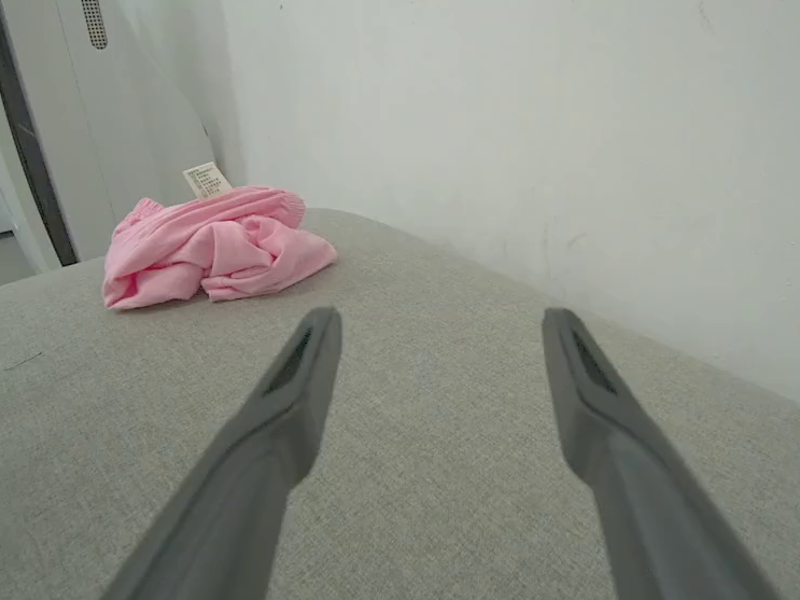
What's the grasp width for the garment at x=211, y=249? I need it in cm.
Probably around 7.7 centimeters.
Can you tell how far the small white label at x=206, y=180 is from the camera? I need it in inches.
Depth: 15.8 inches.
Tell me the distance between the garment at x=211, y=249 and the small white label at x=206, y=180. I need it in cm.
Roughly 5.4 centimeters.
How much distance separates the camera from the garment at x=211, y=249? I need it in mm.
Its depth is about 390 millimeters.
